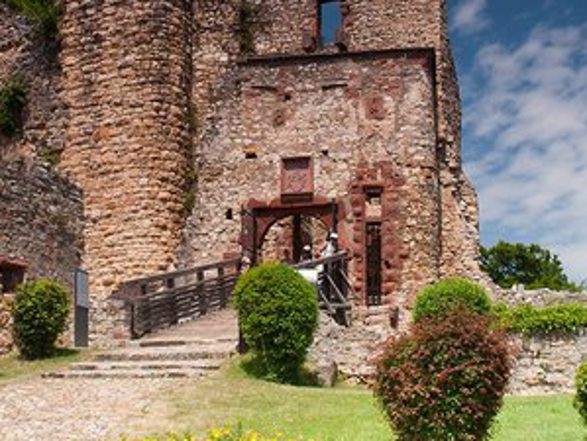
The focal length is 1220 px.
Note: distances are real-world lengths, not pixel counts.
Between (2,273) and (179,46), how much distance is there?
7.06 metres

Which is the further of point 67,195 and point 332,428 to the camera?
point 67,195

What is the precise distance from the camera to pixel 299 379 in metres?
19.0

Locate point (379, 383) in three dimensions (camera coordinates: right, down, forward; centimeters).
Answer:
(93, 175, 1335)

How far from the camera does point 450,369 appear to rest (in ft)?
42.1

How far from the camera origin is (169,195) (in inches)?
1050

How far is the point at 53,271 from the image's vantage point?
25123 millimetres

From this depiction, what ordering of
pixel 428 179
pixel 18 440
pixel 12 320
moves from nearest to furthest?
1. pixel 18 440
2. pixel 12 320
3. pixel 428 179

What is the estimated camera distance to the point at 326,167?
86.6 feet

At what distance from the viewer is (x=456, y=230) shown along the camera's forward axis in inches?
1060

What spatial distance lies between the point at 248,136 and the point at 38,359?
768cm

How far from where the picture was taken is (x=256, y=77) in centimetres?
2701

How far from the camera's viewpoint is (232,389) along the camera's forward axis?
17.2 m

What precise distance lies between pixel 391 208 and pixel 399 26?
5.90 meters

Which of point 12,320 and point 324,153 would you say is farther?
point 324,153

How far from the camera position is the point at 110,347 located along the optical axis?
21.8 meters

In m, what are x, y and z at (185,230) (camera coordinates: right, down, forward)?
(-2.39, 0.21, 26.90)

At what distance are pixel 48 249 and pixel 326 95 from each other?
6874 millimetres

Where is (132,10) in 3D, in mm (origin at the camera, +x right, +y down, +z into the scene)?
(-3632, -4734, 27074)

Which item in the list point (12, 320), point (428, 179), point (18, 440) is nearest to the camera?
point (18, 440)

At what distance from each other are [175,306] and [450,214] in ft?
22.7

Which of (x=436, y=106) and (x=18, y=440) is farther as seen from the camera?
(x=436, y=106)

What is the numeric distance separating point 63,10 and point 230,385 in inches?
526
